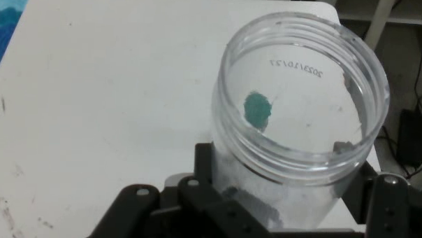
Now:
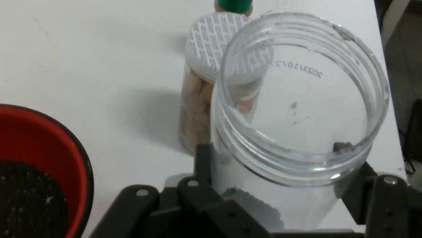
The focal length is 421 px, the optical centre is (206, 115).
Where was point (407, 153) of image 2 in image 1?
[400, 160]
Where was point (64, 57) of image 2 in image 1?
[133, 166]
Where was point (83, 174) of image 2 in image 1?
out of view
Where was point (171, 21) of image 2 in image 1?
[203, 120]
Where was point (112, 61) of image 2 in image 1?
[168, 163]
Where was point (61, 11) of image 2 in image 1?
[121, 126]
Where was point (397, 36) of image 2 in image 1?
[378, 50]
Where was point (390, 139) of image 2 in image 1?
hidden
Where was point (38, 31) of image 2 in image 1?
[109, 147]
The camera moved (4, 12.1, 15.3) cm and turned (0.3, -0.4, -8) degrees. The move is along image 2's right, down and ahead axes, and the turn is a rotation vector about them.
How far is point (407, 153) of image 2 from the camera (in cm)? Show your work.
In image 1: (400, 160)
Lens distortion: small
Without the rotation = (400, 160) rotated by (-0.3, 0.4, 8) degrees = (395, 189)
Parallax in y = 189 - 153 = 36 px
Pixels from centre = 189 - 115 = 74 px
Depth = (focal length · move down - pixels from centre · move ahead) / parallax = (421 · 12.1 - 74 · 15.3) / 36 = (5094.1 - 1132.2) / 36 = 3961.9 / 36 = 110.1 cm
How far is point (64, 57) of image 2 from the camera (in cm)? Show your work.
In image 1: (133, 166)
Lens distortion: small
Without the rotation = (133, 166) rotated by (-0.3, 0.4, 8) degrees = (129, 158)
Parallax in y = 158 - 57 = 101 px
Pixels from centre = 158 - 115 = 43 px
Depth = (focal length · move down - pixels from centre · move ahead) / parallax = (421 · 12.1 - 43 · 15.3) / 101 = (5094.1 - 657.9) / 101 = 4436.2 / 101 = 43.9 cm
